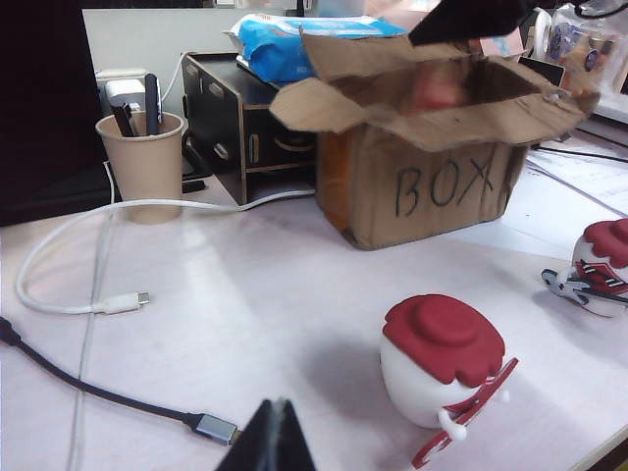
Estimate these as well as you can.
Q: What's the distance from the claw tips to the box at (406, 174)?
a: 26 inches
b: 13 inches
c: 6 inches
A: b
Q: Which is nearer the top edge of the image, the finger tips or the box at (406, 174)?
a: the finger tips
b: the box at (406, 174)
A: b
